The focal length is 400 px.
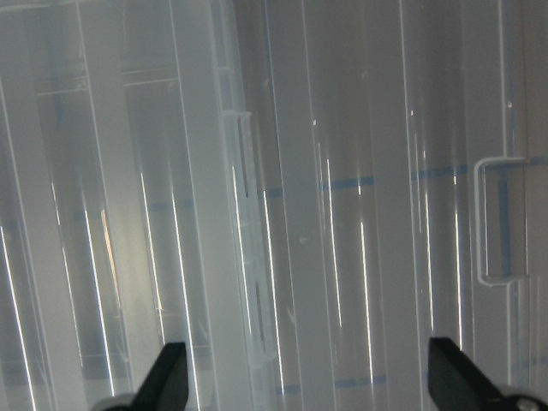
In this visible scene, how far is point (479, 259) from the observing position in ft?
1.489

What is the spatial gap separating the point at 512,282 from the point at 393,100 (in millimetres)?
249

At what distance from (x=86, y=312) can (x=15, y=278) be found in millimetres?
92

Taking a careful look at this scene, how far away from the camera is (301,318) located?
1.527 ft

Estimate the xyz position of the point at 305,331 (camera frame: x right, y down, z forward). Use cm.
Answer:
(3.5, 14.8, 46.7)

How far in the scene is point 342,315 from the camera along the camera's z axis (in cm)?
46.5

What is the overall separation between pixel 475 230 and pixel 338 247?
0.155 meters

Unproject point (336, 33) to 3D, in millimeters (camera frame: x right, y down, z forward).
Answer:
(65, -184, 425)

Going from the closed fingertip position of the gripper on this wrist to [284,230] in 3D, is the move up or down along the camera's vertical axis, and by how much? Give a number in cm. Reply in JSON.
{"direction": "up", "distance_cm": 2.9}

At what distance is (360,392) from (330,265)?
0.527 feet

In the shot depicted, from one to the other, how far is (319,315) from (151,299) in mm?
196

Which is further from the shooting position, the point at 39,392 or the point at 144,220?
the point at 39,392

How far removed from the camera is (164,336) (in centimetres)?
46.5

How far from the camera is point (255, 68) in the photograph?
43.1 cm

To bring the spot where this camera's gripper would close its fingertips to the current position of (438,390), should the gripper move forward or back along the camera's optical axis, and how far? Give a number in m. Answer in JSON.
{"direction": "back", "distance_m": 0.023}

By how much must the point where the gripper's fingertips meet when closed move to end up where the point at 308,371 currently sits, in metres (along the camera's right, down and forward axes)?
(0.027, 0.140, 0.314)

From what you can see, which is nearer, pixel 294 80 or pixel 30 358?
pixel 294 80

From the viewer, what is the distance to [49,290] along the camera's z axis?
0.466 m

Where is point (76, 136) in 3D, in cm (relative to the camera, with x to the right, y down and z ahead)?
(-22.0, -7.6, 44.0)

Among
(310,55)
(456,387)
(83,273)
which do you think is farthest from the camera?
(83,273)

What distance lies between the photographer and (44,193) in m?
0.452

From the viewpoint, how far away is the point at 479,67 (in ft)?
1.403

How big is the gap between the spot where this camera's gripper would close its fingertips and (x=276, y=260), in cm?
29.7

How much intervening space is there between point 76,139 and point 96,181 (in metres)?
0.050

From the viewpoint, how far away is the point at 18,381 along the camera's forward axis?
0.480m

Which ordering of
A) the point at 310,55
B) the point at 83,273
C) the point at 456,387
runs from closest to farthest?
the point at 456,387, the point at 310,55, the point at 83,273
